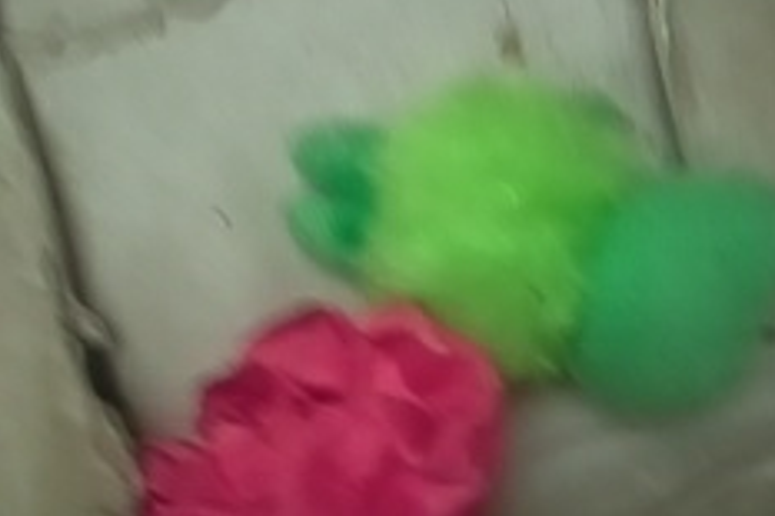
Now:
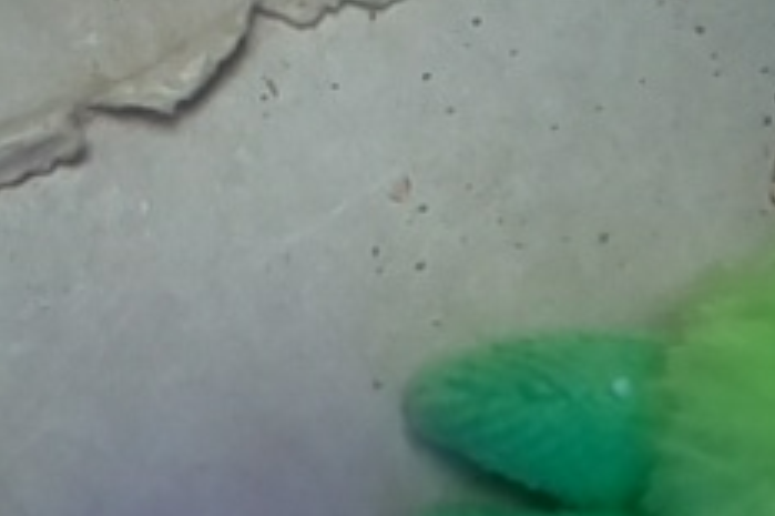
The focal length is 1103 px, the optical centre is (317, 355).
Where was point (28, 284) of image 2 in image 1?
[136, 82]
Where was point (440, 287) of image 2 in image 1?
[319, 94]
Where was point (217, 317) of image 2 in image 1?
[217, 102]
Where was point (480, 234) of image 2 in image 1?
[341, 70]
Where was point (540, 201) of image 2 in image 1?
[371, 55]
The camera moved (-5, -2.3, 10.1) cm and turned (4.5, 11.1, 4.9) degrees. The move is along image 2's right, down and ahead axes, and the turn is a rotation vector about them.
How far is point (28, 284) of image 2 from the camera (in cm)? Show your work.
Same point in image 1: (136, 82)
Lens distortion: small
Without the rotation = (136, 82) rotated by (-4.5, -11.1, -4.9) degrees = (-109, 187)
Shift in x = -109 - 28 = -137 px
Pixels from centre = -109 - 317 = -426 px
Depth = (focal length * move right - pixels from centre * move ahead) / shift = (1103 * (-5) - (-426) * 10.1) / (-137) = (-5515 - (-4302.6)) / (-137) = -1212.4 / (-137) = 8.8 cm
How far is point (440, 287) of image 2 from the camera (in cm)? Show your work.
Same point in image 1: (319, 94)
Lens distortion: small
Without the rotation = (319, 94) rotated by (-4.5, -11.1, -4.9) degrees = (86, 190)
Shift in x = 86 - 440 = -354 px
Pixels from centre = 86 - 317 = -231 px
Depth = (focal length * move right - pixels from centre * move ahead) / shift = (1103 * (-5) - (-231) * 10.1) / (-354) = (-5515 - (-2333.1)) / (-354) = -3181.9 / (-354) = 9.0 cm
